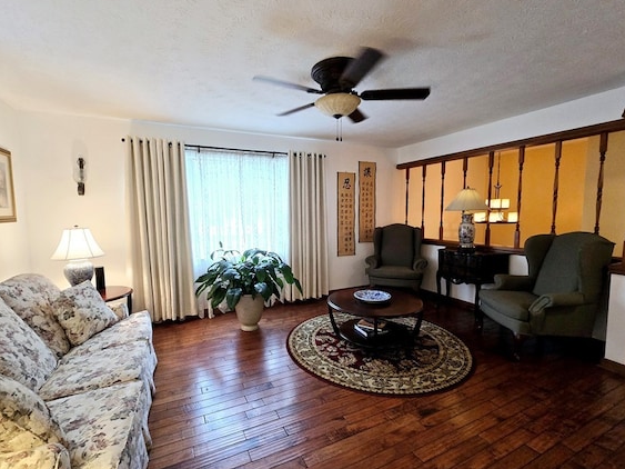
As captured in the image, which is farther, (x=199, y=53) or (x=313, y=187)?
(x=313, y=187)

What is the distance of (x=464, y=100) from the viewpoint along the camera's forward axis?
3025 mm

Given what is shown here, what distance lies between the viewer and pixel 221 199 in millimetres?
3899

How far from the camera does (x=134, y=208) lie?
340cm

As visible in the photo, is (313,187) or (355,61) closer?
(355,61)

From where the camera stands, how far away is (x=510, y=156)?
596 cm

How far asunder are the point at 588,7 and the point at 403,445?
2.58m

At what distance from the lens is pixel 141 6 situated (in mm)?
1515

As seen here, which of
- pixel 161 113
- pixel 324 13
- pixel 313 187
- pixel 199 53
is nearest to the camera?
pixel 324 13

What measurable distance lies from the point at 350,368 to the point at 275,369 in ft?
2.09

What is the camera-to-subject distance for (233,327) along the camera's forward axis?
3485mm

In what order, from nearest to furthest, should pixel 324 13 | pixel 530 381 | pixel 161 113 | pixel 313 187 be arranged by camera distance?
pixel 324 13
pixel 530 381
pixel 161 113
pixel 313 187

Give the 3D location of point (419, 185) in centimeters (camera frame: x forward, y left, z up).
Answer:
(520, -178, 83)

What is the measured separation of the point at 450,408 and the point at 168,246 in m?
3.22

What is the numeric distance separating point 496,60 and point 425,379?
2.41 m

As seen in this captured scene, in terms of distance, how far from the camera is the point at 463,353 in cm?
281

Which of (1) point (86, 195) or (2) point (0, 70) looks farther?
(1) point (86, 195)

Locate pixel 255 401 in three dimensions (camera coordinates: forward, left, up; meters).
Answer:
(2.11, 0.41, -1.20)

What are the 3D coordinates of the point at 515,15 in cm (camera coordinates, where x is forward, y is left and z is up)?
(173, -110, 119)

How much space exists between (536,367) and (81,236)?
4159mm

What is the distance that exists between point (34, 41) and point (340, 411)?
304 centimetres

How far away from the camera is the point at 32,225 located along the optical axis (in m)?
3.00

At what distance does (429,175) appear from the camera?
17.1ft
